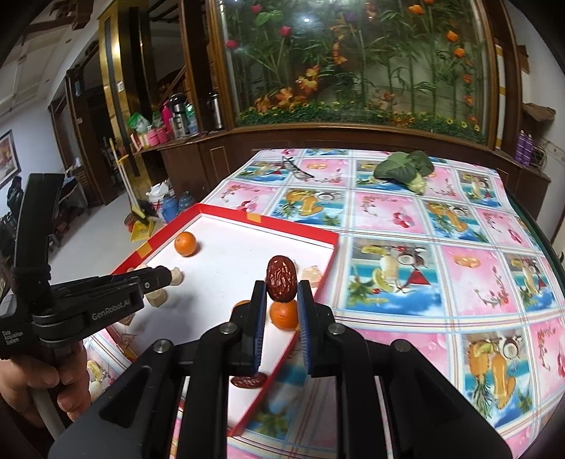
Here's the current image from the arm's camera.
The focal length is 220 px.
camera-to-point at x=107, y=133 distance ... 253.6 centimeters
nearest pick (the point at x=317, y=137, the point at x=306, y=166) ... The point at x=306, y=166
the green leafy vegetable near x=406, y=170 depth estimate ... 37.9 centimeters
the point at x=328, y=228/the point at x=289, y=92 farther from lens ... The point at x=289, y=92
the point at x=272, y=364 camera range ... 16.8 centimeters
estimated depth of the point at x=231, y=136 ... 132.3 centimeters
